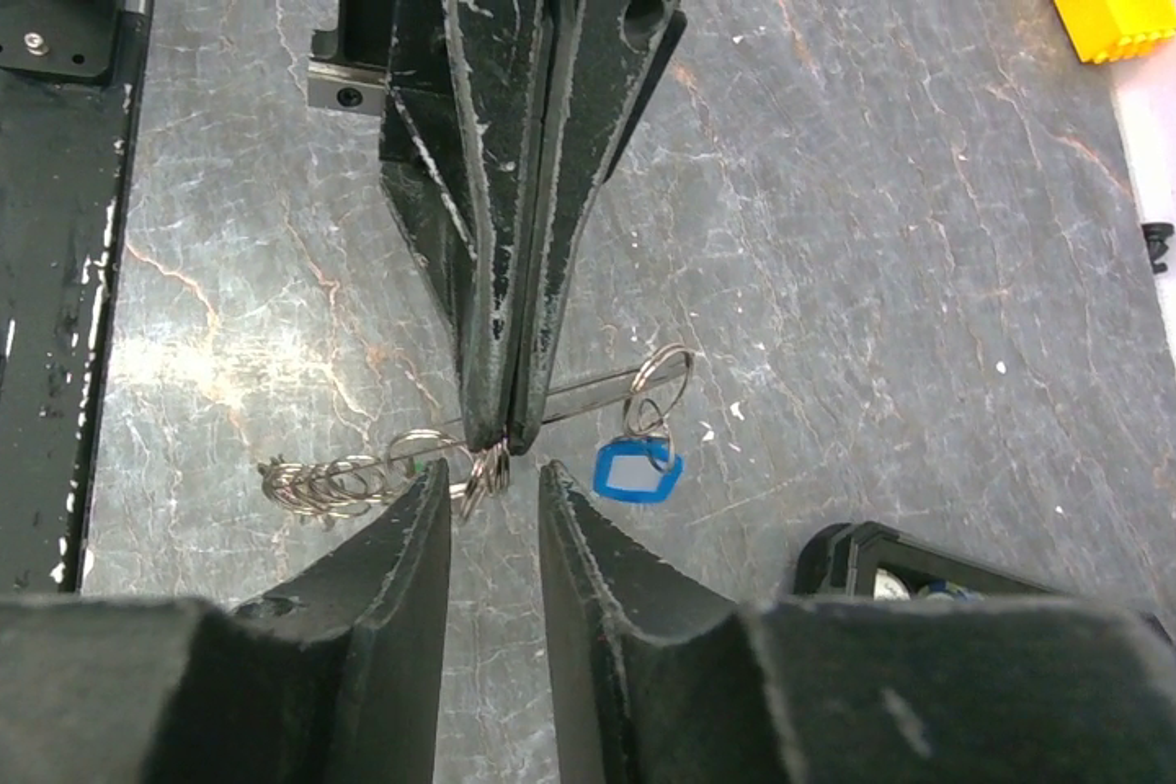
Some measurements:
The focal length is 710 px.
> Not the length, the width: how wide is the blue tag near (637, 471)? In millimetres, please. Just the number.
52
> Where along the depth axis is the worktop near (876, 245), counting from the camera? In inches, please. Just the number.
18.6
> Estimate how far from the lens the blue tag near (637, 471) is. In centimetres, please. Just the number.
40.0
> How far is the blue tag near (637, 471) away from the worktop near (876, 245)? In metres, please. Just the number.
0.238
